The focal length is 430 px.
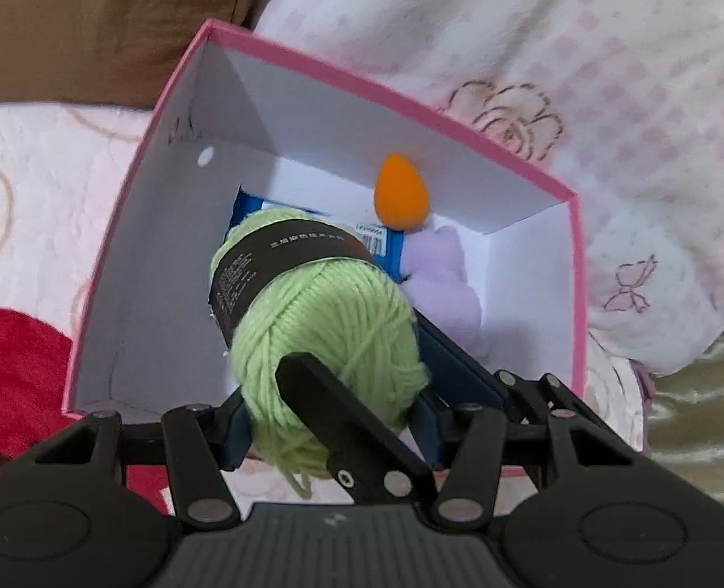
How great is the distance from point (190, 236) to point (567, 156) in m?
0.284

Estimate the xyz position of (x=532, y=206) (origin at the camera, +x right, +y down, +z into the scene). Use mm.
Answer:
(137, -69, 318)

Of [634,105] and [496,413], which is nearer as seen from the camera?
[496,413]

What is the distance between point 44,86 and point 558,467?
13.12 inches

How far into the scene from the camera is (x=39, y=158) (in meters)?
0.216

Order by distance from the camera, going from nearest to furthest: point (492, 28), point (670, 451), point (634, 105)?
point (492, 28) < point (634, 105) < point (670, 451)

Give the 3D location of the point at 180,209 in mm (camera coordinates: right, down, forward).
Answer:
(-120, -56, 262)

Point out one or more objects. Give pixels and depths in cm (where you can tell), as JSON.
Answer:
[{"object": "pink box", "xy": [145, 209]}, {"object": "green yarn ball", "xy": [328, 329], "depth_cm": 12.4}]

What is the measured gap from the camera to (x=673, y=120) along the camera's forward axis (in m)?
0.243

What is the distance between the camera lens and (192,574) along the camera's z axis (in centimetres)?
4.5

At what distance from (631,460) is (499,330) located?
274 millimetres

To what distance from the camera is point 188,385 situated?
24.5 cm

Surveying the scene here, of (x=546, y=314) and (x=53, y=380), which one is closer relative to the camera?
(x=53, y=380)

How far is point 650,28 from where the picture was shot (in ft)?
0.643

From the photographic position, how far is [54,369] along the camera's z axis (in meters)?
0.205

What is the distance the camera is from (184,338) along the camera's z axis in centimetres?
24.9

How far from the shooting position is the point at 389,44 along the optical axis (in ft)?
0.776

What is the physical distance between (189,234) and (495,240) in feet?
0.846
